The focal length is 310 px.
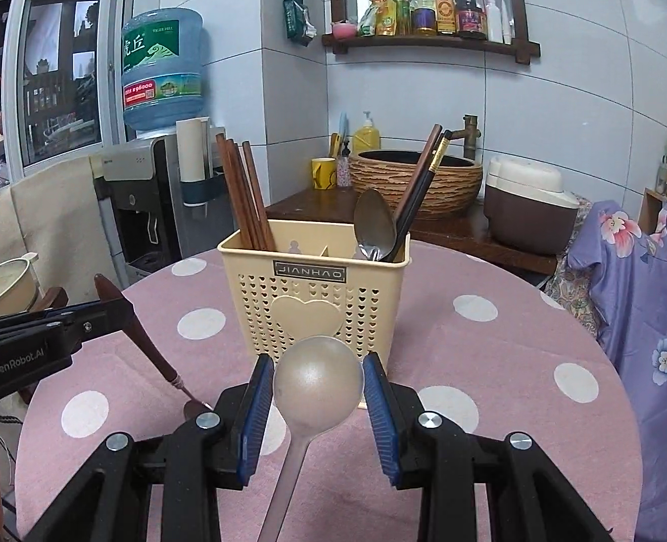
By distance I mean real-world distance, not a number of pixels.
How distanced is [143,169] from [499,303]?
2.826 ft

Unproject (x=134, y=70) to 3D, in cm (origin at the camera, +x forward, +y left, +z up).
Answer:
(60.2, 54.6, 57.5)

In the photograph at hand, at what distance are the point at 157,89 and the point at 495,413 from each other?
0.99 m

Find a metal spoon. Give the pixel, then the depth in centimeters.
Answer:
[374, 230], 24.6 centimeters

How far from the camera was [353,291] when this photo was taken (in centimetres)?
21.7

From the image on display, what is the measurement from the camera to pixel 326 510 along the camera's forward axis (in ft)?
0.60

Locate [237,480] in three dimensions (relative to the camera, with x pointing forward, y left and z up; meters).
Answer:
(0.062, 0.023, -0.052)

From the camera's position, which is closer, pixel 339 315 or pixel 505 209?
pixel 339 315

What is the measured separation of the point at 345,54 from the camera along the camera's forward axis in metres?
0.98

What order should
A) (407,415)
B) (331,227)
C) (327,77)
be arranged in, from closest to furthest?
(407,415) < (331,227) < (327,77)

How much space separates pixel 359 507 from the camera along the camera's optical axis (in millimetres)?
185

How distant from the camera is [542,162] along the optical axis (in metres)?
0.86

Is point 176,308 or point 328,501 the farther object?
point 176,308

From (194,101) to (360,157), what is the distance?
1.718 ft

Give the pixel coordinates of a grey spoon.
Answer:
[318,376]

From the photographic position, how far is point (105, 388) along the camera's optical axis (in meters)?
0.27

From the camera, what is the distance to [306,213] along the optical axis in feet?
2.71

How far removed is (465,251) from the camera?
66.1 centimetres

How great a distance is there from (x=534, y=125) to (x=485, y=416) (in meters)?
1.01
